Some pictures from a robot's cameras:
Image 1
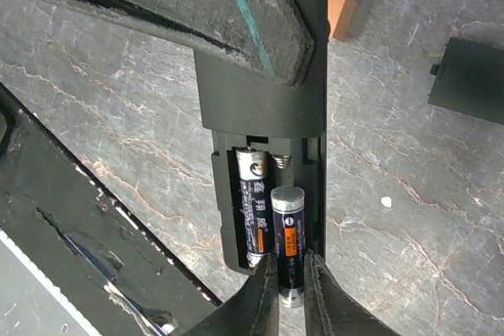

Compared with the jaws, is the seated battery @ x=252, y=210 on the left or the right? left
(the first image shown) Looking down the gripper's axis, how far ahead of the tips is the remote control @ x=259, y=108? approximately 0.8 inches
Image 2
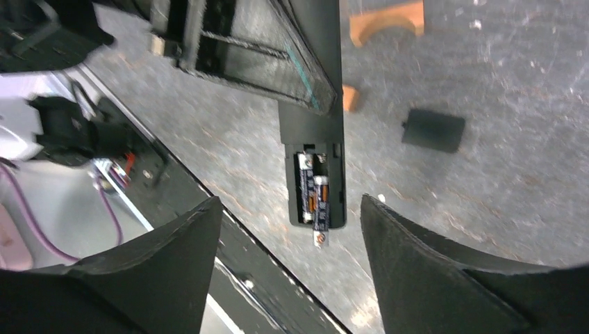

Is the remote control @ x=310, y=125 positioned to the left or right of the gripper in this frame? right
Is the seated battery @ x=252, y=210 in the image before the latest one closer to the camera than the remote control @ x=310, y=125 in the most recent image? yes
